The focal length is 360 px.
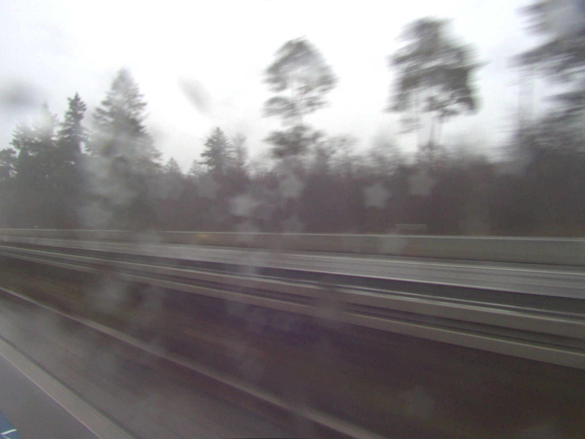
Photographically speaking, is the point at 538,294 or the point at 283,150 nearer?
the point at 538,294

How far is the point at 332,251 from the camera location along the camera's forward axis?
380 centimetres

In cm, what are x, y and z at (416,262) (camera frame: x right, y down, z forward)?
(108, 36, 327)

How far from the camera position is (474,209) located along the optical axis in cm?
2680

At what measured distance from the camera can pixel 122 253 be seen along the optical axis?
7812 mm

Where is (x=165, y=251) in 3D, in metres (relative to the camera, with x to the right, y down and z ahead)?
(-2.05, 0.51, 5.75)

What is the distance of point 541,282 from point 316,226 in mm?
1968

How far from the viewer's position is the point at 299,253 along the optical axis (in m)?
4.02

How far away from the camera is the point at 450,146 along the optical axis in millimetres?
36492

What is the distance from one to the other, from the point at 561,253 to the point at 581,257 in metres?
0.11

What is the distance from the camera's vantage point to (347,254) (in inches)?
148

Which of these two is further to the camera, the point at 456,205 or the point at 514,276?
the point at 456,205

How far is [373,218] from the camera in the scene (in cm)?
358

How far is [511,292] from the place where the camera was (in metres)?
3.37

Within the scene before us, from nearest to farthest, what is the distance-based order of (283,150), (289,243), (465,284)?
1. (465,284)
2. (289,243)
3. (283,150)

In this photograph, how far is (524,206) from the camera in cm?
2477

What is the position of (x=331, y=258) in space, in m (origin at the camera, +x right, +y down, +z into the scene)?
(0.40, 0.38, 3.75)

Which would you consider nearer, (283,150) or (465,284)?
(465,284)

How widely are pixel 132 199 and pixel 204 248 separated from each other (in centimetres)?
6162

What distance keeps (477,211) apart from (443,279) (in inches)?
1033

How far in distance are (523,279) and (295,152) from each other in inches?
1309

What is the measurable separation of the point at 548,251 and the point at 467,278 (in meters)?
0.84

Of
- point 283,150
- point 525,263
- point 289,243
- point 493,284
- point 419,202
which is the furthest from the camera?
point 283,150
